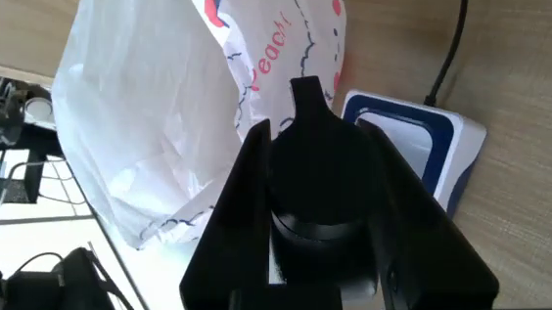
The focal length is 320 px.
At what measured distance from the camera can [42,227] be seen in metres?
2.461

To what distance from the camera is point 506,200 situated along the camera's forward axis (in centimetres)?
22.3

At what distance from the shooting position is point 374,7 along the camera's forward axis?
31.6 cm

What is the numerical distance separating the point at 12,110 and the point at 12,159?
1611 millimetres

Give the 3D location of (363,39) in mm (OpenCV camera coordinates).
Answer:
(90, -119, 321)

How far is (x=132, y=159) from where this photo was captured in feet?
1.143

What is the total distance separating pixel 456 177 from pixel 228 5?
20.4 centimetres

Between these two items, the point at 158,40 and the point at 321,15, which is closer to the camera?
the point at 321,15

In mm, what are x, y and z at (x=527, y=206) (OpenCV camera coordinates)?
(175, 36, 215)

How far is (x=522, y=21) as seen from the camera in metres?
0.227

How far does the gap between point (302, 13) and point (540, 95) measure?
18.7 centimetres

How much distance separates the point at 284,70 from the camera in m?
0.242

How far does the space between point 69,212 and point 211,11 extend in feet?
9.931

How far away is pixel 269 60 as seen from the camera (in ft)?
0.772

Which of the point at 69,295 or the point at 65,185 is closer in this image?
the point at 69,295

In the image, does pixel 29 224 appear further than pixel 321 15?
Yes

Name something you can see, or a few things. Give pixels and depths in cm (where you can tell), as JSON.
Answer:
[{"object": "dark packet", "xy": [315, 203]}, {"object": "scanner", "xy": [434, 145], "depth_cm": 20.0}]

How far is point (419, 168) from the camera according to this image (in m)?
0.206
